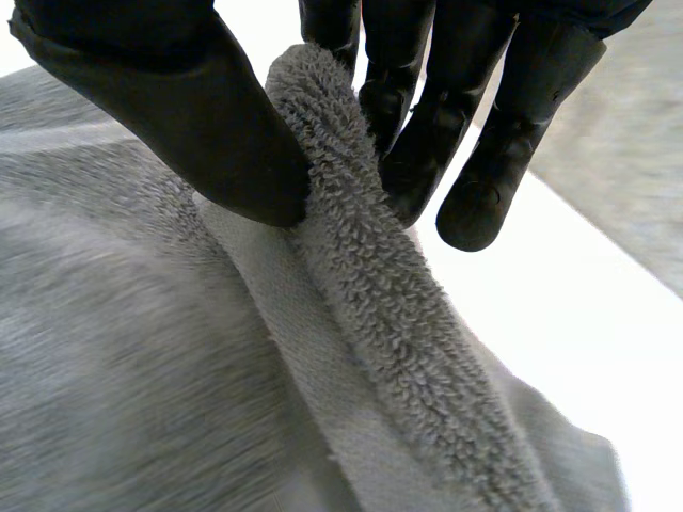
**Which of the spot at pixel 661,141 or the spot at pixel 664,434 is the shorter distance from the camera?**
The spot at pixel 664,434.

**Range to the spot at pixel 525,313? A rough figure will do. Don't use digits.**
Thirty-seven centimetres.

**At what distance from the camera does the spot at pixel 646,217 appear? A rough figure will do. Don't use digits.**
Fifty centimetres.

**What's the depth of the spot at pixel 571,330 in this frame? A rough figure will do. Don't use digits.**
Thirty-eight centimetres.

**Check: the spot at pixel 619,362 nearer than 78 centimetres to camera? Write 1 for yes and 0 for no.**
1

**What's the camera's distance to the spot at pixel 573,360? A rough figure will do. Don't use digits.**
Thirty-five centimetres.

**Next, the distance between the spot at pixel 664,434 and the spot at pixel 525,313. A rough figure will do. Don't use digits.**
Fourteen centimetres.

